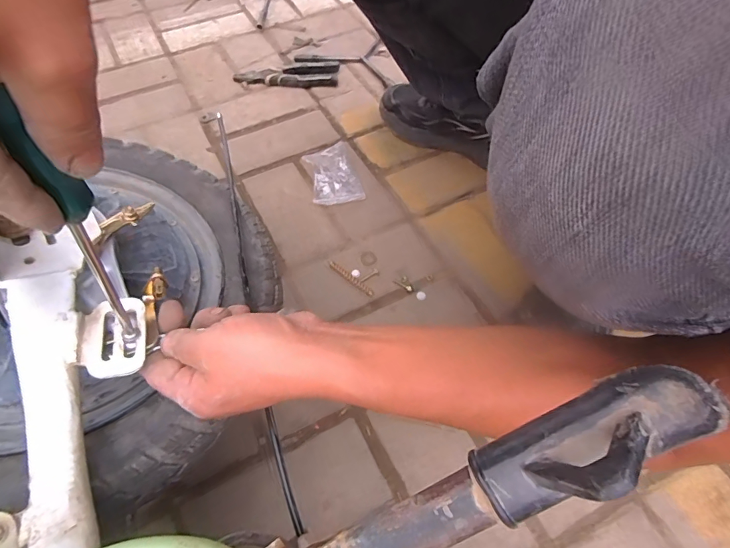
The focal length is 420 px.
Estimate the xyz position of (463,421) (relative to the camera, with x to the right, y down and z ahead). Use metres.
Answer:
(0.059, 0.088, 0.256)

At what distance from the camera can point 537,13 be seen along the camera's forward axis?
139 millimetres

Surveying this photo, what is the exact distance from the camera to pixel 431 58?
1.671 ft

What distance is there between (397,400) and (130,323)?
0.593 ft

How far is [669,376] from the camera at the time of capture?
0.144 m

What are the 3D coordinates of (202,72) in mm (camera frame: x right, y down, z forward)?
(-314, -390, 807)

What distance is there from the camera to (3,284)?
0.255 m

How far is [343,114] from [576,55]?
652 mm

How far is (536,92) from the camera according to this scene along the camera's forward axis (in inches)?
5.50

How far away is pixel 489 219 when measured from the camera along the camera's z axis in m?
0.618

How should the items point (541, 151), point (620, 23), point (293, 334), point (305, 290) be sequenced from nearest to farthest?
point (620, 23) → point (541, 151) → point (293, 334) → point (305, 290)

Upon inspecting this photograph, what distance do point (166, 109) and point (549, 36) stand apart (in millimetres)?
767

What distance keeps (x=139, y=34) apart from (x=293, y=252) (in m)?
0.676

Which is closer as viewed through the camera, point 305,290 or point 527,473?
point 527,473

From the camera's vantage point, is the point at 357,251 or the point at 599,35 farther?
the point at 357,251

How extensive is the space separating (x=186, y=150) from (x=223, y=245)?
38.3cm

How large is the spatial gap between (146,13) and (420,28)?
2.602ft

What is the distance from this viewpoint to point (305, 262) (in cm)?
57.8

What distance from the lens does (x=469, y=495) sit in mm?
170

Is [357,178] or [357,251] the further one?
[357,178]

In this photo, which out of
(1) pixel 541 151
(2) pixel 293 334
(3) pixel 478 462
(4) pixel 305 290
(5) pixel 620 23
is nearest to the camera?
(5) pixel 620 23

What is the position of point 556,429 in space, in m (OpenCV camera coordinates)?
(0.072, 0.058, 0.161)

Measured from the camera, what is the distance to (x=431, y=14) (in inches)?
16.57
